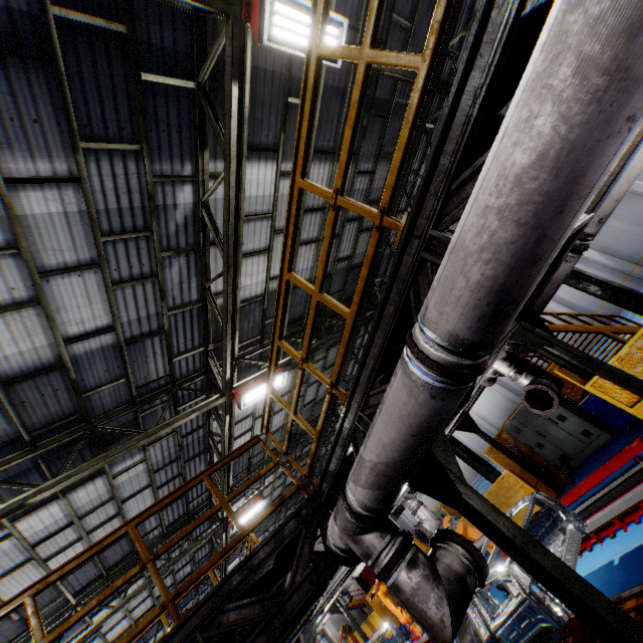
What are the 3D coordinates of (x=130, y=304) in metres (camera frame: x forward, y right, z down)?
(6.49, -3.86, -0.33)

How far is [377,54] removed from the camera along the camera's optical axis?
221 centimetres

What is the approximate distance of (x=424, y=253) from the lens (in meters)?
2.35

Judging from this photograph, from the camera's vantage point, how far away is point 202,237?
6.67 m

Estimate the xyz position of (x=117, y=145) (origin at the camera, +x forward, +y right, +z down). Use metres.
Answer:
(4.93, -3.13, -2.70)

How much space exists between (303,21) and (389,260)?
980 centimetres

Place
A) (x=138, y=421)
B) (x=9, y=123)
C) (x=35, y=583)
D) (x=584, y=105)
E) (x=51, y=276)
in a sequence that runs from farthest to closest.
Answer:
(x=138, y=421)
(x=51, y=276)
(x=9, y=123)
(x=35, y=583)
(x=584, y=105)

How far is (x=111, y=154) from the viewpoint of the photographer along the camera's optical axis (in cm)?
499

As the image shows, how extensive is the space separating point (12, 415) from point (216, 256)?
15.9 ft

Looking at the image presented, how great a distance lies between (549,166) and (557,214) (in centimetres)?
21

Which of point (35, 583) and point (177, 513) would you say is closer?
point (35, 583)

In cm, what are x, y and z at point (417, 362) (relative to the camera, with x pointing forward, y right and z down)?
(210, 63, 27)

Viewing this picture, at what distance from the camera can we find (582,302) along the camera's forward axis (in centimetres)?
2117

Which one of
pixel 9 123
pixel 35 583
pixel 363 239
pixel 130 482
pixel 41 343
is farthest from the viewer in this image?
pixel 363 239

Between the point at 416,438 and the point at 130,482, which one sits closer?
the point at 416,438

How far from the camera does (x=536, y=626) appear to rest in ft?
13.4

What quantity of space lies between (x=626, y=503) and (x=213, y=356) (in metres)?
9.26

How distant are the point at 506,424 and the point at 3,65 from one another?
14703 millimetres

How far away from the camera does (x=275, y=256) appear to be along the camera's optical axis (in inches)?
344

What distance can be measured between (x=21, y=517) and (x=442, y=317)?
33.2ft

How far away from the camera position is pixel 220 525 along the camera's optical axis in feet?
41.6

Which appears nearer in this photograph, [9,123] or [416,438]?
[416,438]

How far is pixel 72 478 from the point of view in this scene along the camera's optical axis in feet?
20.5
